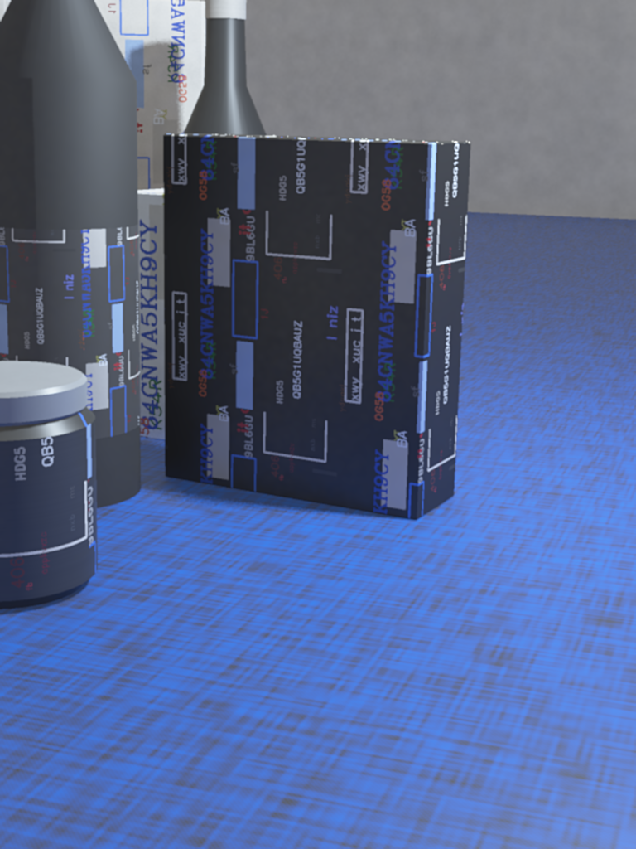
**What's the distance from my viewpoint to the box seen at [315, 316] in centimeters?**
72.2 cm.

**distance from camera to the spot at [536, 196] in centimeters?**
307.9 cm.

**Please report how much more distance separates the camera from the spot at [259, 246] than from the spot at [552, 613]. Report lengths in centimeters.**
14.4 cm.

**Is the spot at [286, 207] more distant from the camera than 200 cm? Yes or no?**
No.

